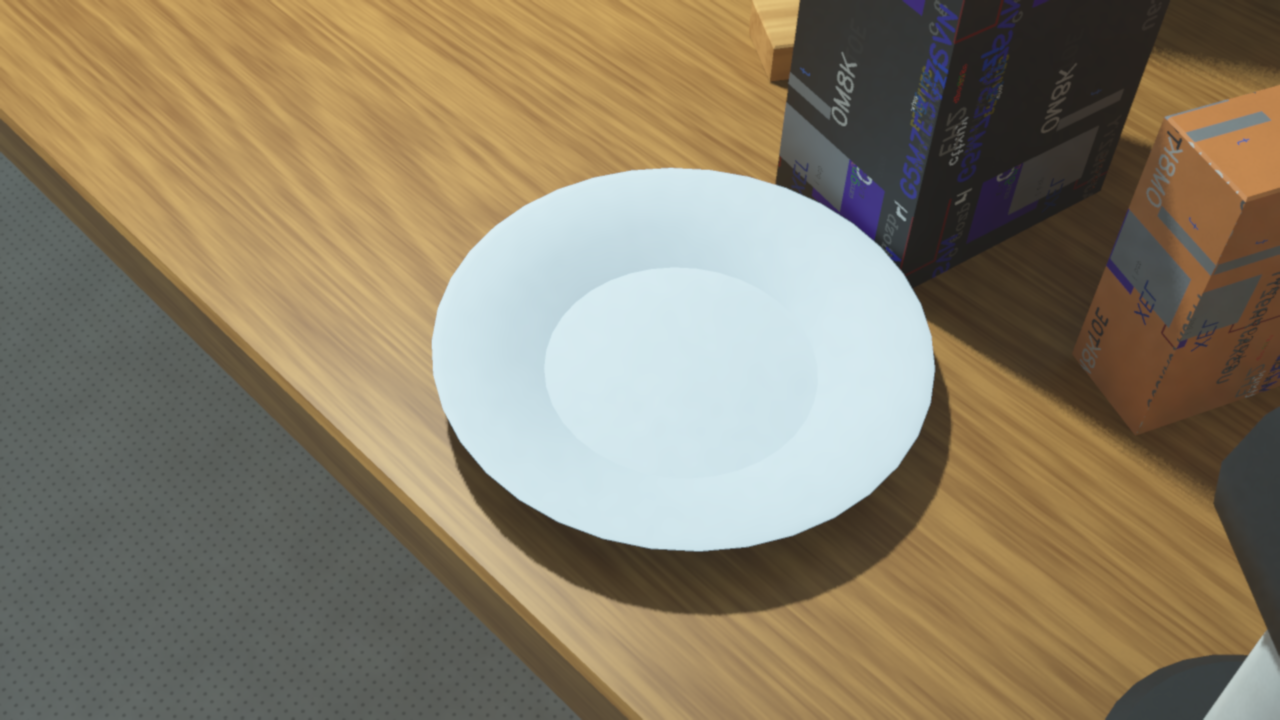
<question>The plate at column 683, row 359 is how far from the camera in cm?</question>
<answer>It's about 44.4 cm away.</answer>
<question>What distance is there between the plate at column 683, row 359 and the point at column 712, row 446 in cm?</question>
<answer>Estimated: 3.4 cm.</answer>
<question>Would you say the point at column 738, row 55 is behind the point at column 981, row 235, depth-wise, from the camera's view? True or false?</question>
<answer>True</answer>
